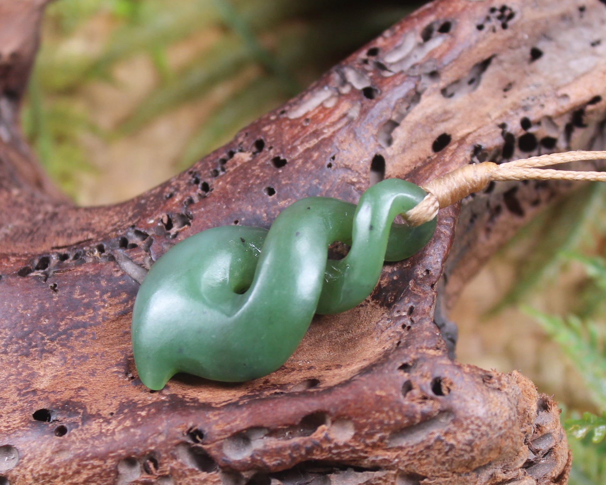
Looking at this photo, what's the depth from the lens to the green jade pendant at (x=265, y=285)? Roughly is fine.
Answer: ~11cm.
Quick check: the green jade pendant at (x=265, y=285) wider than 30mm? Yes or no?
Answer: No.
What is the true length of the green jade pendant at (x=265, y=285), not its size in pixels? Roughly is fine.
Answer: ~4cm.
